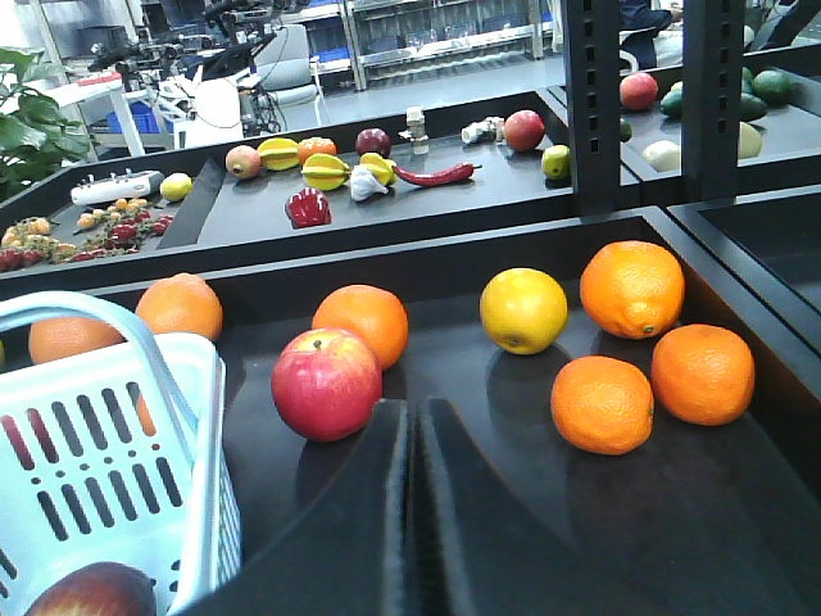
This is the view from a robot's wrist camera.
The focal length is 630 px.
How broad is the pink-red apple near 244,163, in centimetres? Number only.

7.7

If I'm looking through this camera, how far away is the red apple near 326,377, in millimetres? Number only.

522

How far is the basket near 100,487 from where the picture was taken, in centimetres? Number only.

46.6

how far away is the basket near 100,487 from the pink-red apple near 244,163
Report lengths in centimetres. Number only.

107.4

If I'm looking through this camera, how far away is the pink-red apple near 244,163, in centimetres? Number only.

143.5

